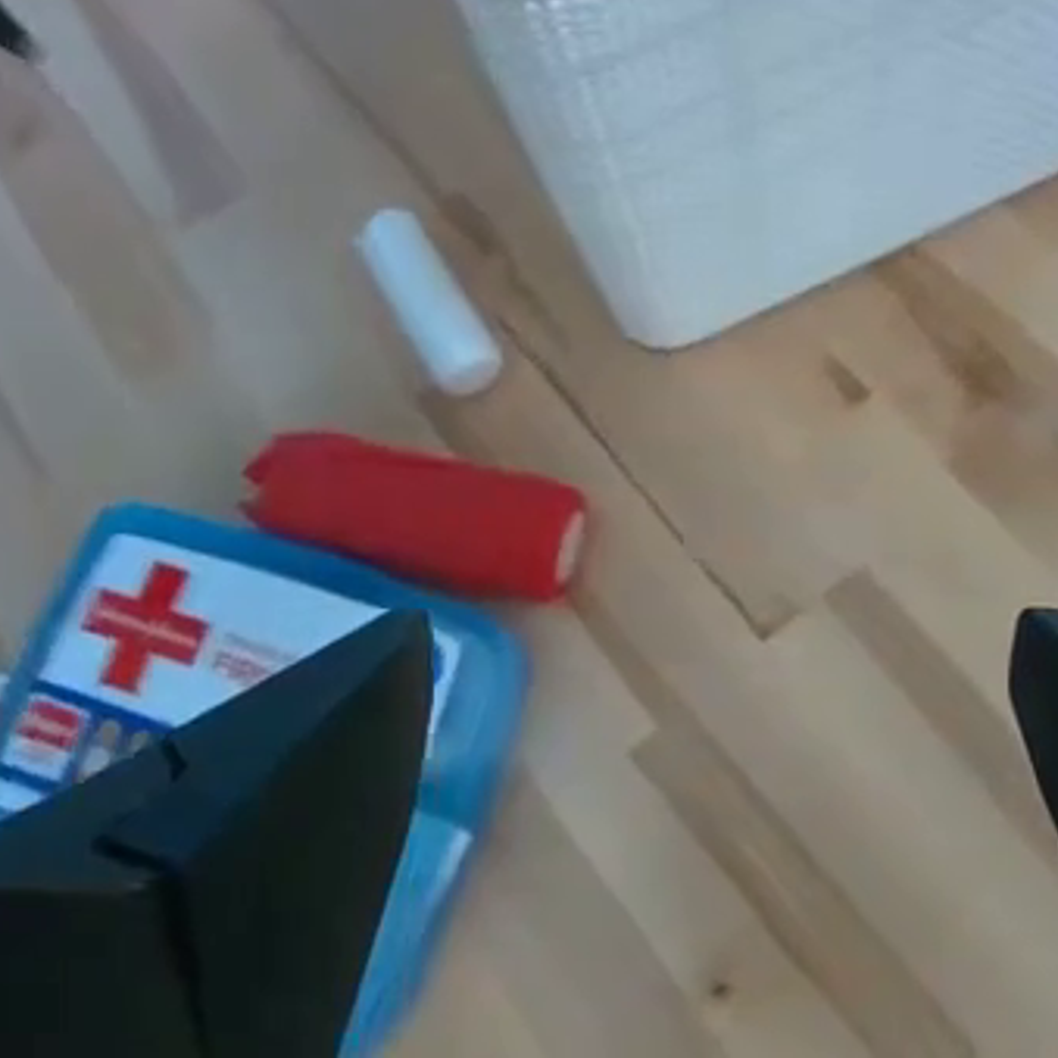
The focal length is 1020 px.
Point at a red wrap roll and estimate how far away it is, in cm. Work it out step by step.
Position in the image: (460, 525)
Edges: (254, 482), (578, 551)
Apparent span = √((578 - 254)² + (551 - 482)²) = 331 px
Physical span ≈ 11.2 cm
Distance = focal length · physical span / apparent span = 1020 · 11.2 / 331 = 34.5 cm
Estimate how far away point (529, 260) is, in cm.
39.6
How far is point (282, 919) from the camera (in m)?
0.07
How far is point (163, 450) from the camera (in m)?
0.39
